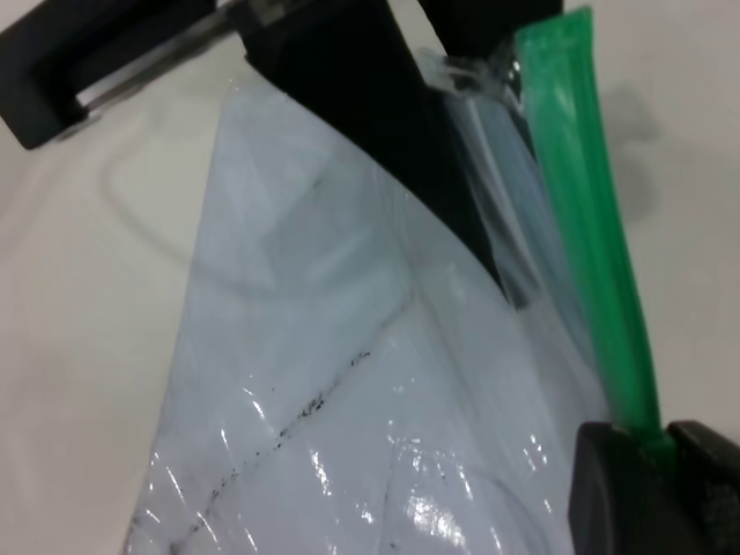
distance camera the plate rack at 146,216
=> Plate rack not visible.
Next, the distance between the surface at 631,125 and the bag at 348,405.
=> 15.3 centimeters.
